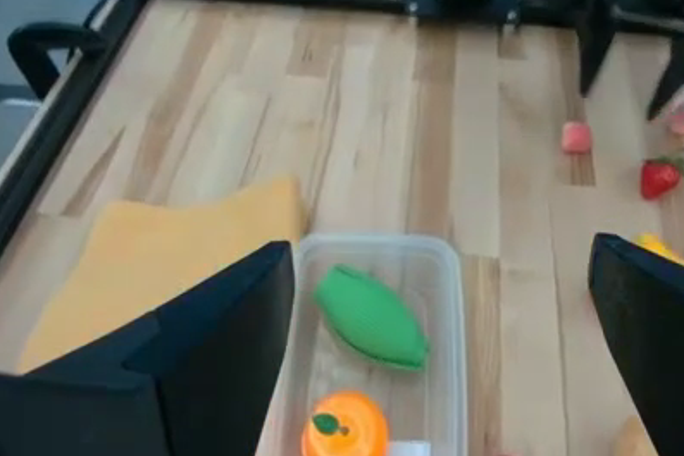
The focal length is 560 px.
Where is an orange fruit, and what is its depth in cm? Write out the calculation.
Position in the image: (345, 434)
Edges: (304, 430), (386, 430)
Span in the image = 386 - 304 = 82 px
Actual span: about 5.0 cm
Distance = focal length * actual span / span in the image = 560 * 5.0 / 82 = 34.1 cm
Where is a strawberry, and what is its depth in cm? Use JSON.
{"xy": [664, 169], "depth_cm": 47.8}
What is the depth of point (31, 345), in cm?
37.4
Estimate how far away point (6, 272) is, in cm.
44.1
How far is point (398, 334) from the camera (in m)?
0.380
